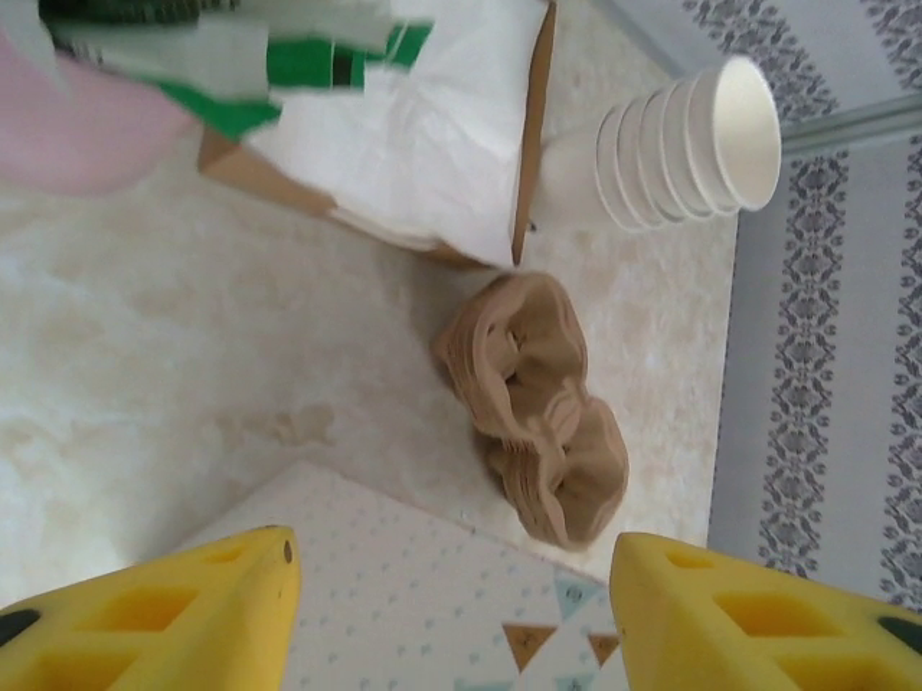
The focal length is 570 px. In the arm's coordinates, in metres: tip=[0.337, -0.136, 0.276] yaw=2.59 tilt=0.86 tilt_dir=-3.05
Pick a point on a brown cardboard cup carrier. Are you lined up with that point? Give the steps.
Brown cardboard cup carrier: pixel (533, 411)
Spot straight below the gripper: (104, 421)
Offset right in the image ≈ 0.254 m
Offset up in the image ≈ -0.004 m
Image right, in the arm's axes = (cos(yaw), sin(yaw)) = (cos(2.59), sin(2.59)) = (-0.852, 0.524)
Image up, in the arm's axes = (-sin(yaw), cos(yaw)) = (-0.524, -0.852)
Move = offset right * image right + offset up * image up = 0.254 * (-0.852, 0.524) + (-0.004) * (-0.524, -0.852) = (-0.214, 0.137) m
Target = tip + move = (0.337, -0.136) + (-0.214, 0.137) = (0.123, 0.001) m
Length of the move = sqrt((-0.214)^2 + 0.137^2) = 0.254 m
Lined up (within 0.02 m)? 0.254 >= 0.02, so no
